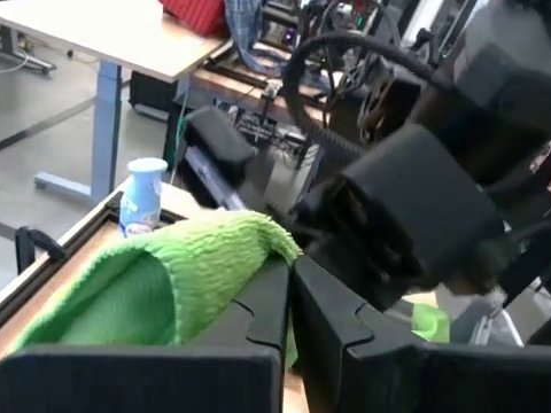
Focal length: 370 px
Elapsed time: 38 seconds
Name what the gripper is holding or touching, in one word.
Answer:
Towel
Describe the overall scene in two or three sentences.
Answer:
A robot's gripper is over a work surface in a cluttered indoor workspace, with a green towel between its black fingers. Another black robotic arm and a blue and white bottle are nearby. Cables, electronics and a light-topped table are in the background.
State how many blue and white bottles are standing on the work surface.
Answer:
There is one blue and white bottle.
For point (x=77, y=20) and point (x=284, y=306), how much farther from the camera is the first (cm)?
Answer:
142.2 centimetres
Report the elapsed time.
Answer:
38 seconds
